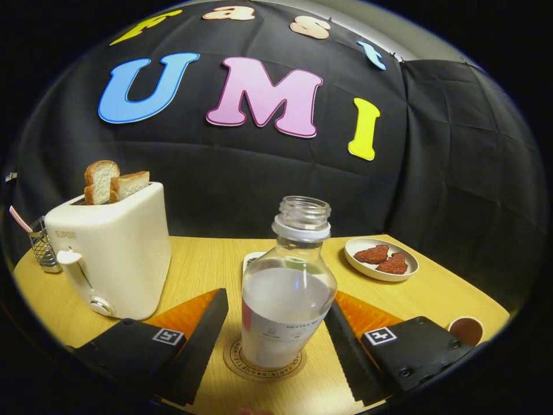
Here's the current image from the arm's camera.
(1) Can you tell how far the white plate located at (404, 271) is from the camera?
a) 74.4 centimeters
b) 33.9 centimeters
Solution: b
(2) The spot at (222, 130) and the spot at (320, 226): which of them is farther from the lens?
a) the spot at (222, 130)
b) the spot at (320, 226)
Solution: a
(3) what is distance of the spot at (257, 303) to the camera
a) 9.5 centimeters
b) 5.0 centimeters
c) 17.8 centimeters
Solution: a
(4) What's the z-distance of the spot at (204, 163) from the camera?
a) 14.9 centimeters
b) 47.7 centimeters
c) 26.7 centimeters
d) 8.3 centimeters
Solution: b
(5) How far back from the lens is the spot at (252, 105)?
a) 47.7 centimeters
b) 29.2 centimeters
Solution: a
